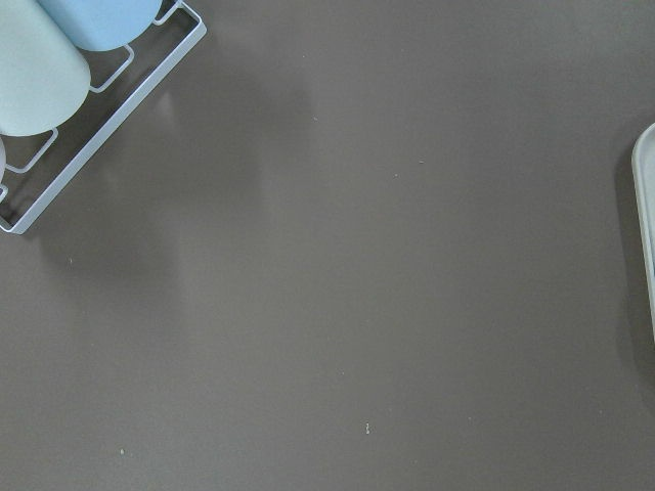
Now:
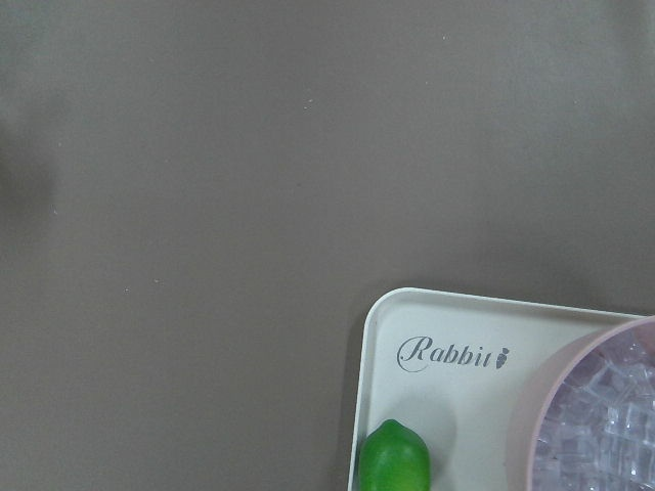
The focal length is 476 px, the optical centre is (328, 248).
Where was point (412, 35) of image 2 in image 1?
out of view
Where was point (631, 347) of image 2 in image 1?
out of view
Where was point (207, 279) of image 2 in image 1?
[468, 149]
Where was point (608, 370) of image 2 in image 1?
out of view
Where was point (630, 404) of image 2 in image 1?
out of view
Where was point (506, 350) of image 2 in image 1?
out of view
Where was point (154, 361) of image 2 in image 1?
[439, 232]
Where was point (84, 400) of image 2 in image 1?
[386, 277]
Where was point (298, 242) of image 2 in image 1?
[546, 97]
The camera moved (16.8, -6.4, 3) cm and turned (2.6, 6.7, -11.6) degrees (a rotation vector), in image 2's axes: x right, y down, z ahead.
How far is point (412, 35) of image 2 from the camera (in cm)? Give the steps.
Match in image 1: out of view, so can't triangulate
Depth ≈ 39.6 cm
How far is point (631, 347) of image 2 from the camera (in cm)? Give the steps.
Match in image 1: out of view, so can't triangulate
Depth ≈ 30.7 cm
